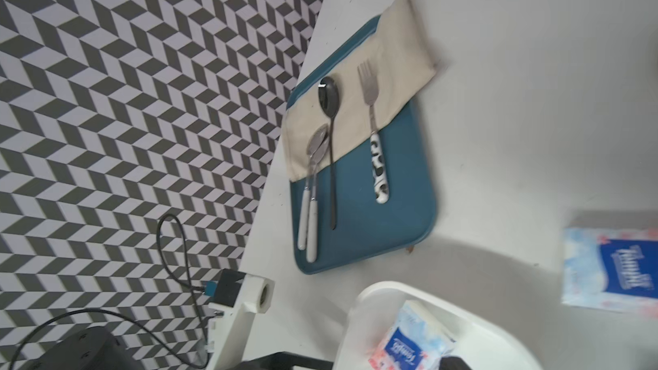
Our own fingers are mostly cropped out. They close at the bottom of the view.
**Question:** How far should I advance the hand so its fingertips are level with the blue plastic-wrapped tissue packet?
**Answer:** 10.2 centimeters

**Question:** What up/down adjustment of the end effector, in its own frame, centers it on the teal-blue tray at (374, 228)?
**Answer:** down: 7.2 centimeters

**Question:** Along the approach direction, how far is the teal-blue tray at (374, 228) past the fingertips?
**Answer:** 21.3 centimeters

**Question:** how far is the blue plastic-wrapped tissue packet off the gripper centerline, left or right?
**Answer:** right: 7.7 centimeters

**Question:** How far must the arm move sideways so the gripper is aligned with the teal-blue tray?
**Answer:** right: 5.5 centimeters

